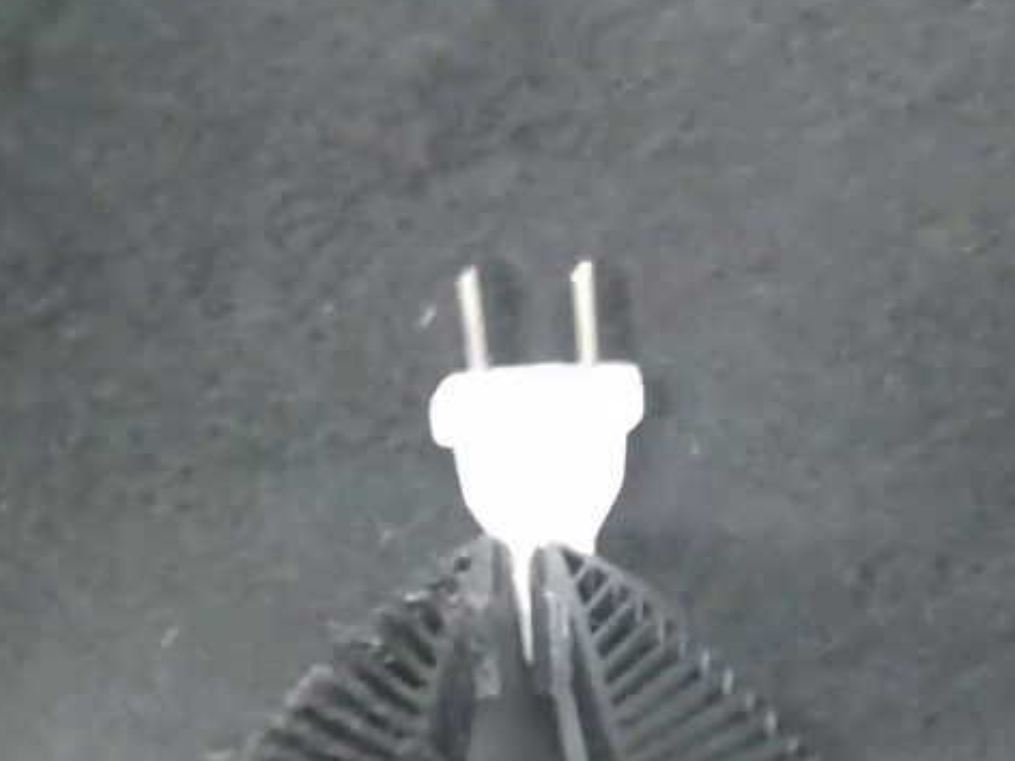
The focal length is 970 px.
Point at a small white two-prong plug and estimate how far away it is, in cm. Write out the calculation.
Pixel: (540, 437)
Opposite edges: (459, 480), (641, 404)
Size in pixels = √((641 − 459)² + (480 − 404)²) = 197 px
Physical size ≈ 2.4 cm
Distance from the camera = focal length × physical size / size in pixels = 970 × 2.4 / 197 = 11.8 cm
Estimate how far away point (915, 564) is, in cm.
13.7
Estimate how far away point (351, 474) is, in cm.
12.3
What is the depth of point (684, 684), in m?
0.101
